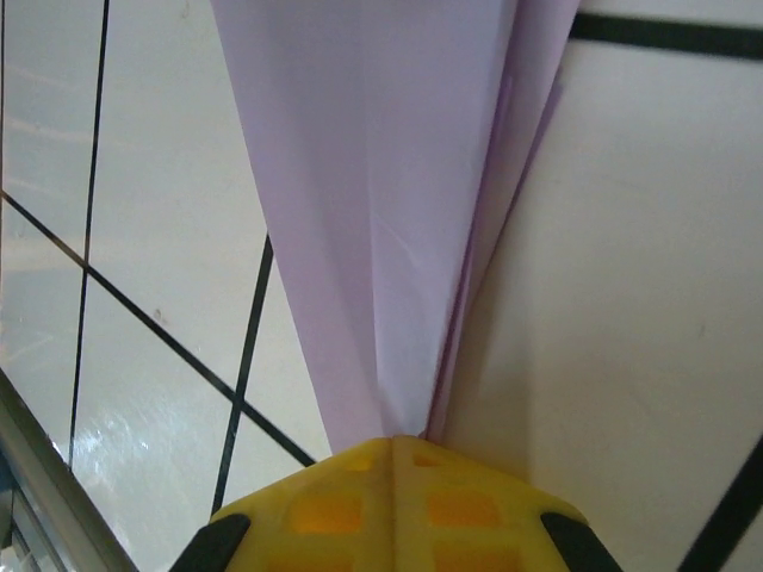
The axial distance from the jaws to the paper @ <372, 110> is 29 millimetres.
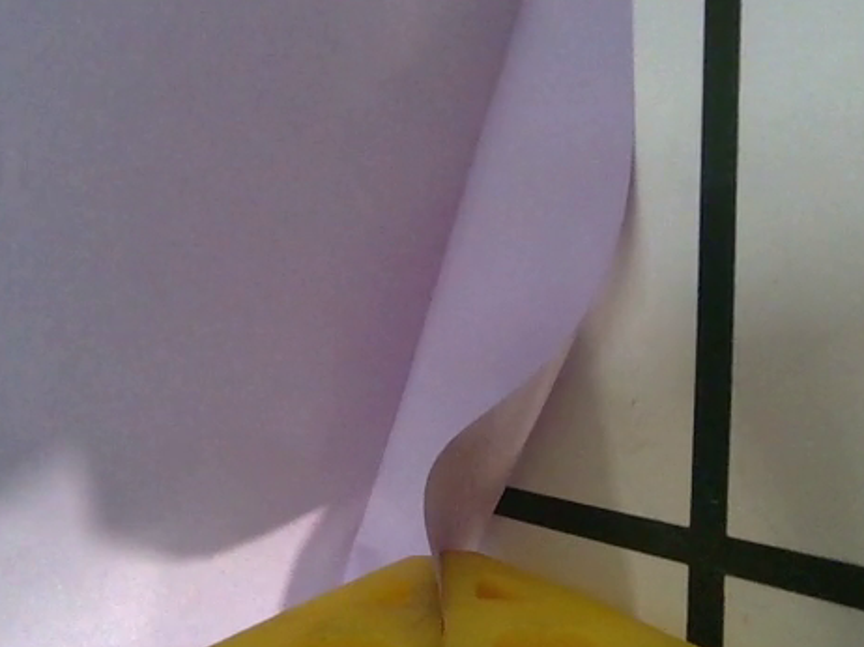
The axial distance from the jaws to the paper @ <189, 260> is 16 millimetres.
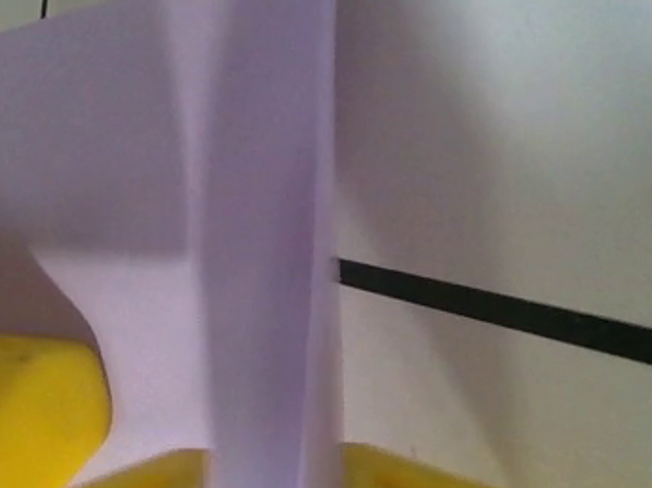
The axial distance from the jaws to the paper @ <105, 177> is 31 millimetres.
